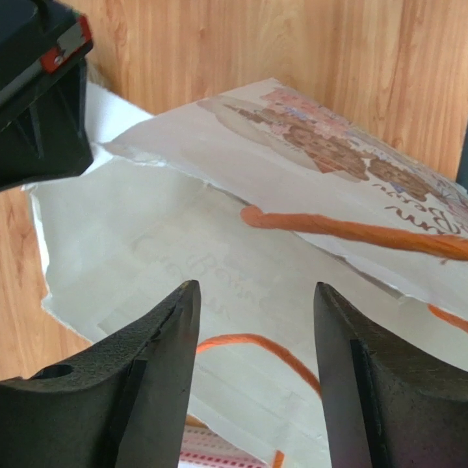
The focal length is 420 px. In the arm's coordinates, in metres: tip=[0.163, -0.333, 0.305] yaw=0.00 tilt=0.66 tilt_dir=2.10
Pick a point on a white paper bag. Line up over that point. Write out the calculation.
White paper bag: at (141, 229)
Spot straight below the gripper: (369, 171)
Offset right in the image ≈ -0.125 m
Offset up in the image ≈ -0.021 m
Image right, in the arm's axes = (cos(yaw), sin(yaw)) = (cos(0.00), sin(0.00)) = (1.000, 0.000)
Image up, in the arm's axes = (-sin(yaw), cos(yaw)) = (0.000, 1.000)
Move = offset right × image right + offset up × image up = -0.125 × (1.000, 0.000) + (-0.021) × (0.000, 1.000) = (-0.125, -0.021) m
New position = tip + move = (0.163, -0.333) + (-0.125, -0.021) = (0.038, -0.354) m
Length of the move = √((-0.125)² + (-0.021)²) = 0.127 m
Already lined up (within 0.02 m)? 0.127 ≥ 0.02, so no
